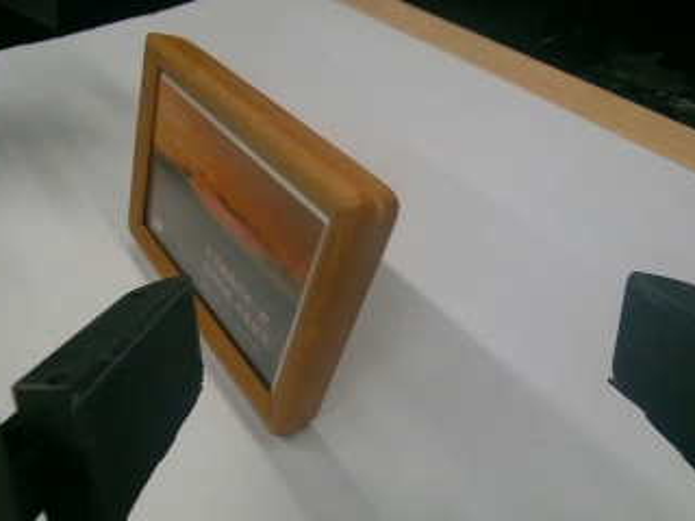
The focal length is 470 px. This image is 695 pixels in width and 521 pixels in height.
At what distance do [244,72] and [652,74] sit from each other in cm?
205.5

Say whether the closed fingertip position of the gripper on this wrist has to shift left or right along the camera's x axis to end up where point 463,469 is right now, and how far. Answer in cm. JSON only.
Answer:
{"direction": "right", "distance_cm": 3.8}

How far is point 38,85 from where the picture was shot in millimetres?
437

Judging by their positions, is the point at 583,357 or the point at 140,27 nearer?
the point at 583,357

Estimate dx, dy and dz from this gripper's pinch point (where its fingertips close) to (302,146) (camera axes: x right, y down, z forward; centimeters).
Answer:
(-2.9, -4.8, 5.9)

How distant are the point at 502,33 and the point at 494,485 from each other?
2306 mm

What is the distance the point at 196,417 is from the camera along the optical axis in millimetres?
223

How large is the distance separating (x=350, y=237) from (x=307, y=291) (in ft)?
0.106

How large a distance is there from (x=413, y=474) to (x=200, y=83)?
194 millimetres

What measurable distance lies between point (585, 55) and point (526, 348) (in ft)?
7.178

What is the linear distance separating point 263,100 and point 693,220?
0.290 metres

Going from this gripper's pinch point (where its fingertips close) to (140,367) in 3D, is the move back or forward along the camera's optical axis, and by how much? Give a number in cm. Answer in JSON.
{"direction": "back", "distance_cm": 4.3}

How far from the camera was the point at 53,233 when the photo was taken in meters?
0.310

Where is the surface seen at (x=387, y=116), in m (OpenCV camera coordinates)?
(0.034, -0.121, 0.394)

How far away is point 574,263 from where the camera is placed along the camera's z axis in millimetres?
281

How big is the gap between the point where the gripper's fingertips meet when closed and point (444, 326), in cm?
15.0

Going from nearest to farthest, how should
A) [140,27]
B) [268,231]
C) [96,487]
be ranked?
1. [96,487]
2. [268,231]
3. [140,27]

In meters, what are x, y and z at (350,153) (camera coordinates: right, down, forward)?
(0.003, -0.082, 0.359)

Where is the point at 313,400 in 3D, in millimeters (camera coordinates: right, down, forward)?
(-14, 60, 204)

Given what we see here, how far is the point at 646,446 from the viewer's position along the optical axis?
8.16 inches

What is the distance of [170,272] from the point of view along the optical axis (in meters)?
0.261

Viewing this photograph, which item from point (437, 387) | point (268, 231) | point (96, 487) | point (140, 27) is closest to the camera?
point (96, 487)

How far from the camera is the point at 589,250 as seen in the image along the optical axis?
28.8 cm

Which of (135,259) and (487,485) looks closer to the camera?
(487,485)

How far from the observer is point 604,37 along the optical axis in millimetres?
1911

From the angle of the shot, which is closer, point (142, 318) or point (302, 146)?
point (142, 318)

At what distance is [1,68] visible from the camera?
18.05 inches
